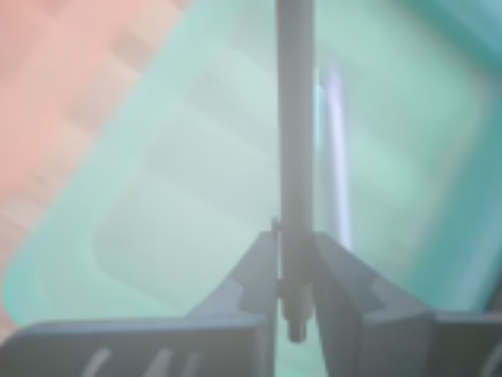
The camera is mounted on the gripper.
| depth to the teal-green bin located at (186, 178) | 199 mm. |
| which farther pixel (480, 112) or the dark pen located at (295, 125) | Pixel (480, 112). |
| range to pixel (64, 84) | 186 mm. |
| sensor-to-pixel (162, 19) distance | 195 mm. |
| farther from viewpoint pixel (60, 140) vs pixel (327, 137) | Pixel (327, 137). |
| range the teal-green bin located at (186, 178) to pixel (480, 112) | 213 mm. |
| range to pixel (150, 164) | 195 mm. |
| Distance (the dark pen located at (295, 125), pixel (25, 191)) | 161 mm. |
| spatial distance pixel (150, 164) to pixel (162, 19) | 83 mm. |
